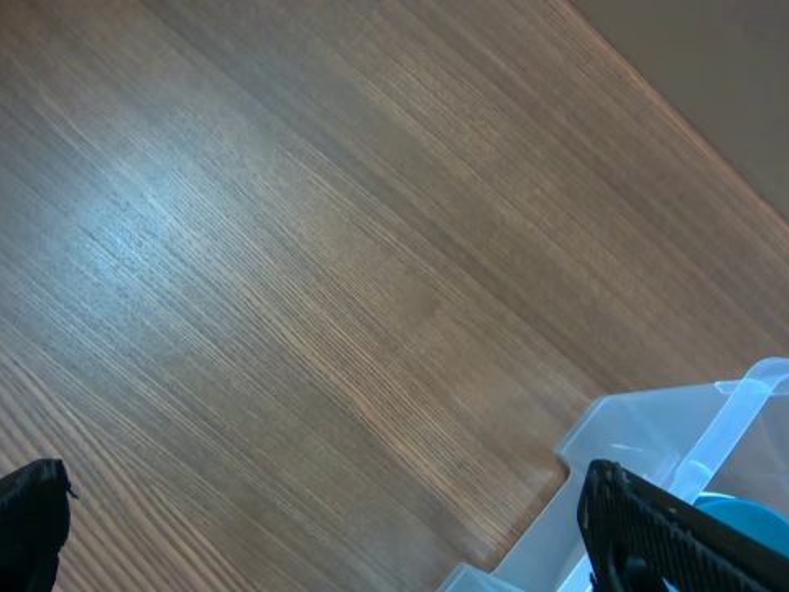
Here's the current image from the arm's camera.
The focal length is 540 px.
From the fingertips, how far forward (along the gripper axis) is the container at (x=730, y=444)?
About 128 millimetres
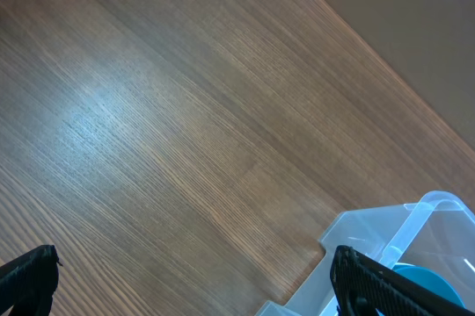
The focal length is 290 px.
From the fingertips, how far forward (along the gripper axis) is the container at (x=421, y=246)?
About 189 millimetres
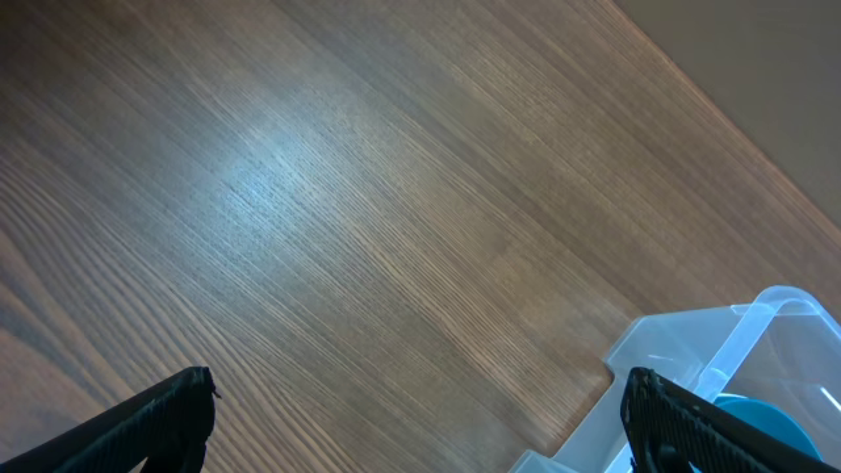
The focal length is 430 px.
From the fingertips, how far forward (along the gripper axis) is the container at (x=723, y=356)?
About 130 millimetres
